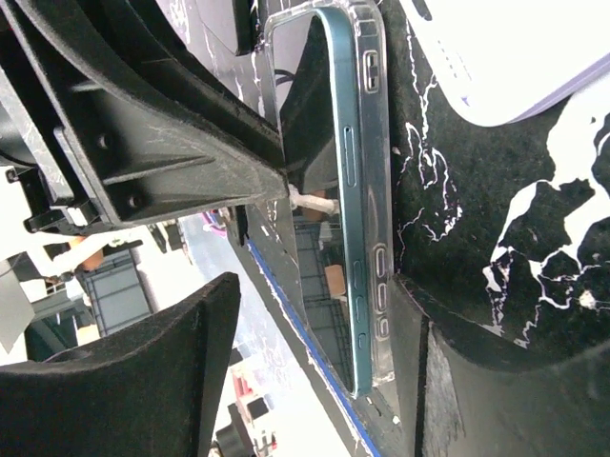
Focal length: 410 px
What depth does the camera see the spot at (371,103) at? Answer: ~5.2 inches.
Where along the depth axis is the spot at (552,128), counting from the camera? Answer: ~3.3 inches.
Now determine: the spot at (607,234) or the spot at (31,311), which is farther from the camera? Answer: The spot at (31,311).
distance the spot at (607,234) and the spot at (83,311) Answer: ~125.6 inches.
camera to the spot at (83,311) distance pls Answer: ~111.2 inches.
Along the viewing direction, how far away is the spot at (305,205)? Answer: ~7.3 inches.
What's the range from the camera to the spot at (377,99)? Answer: ~5.1 inches.
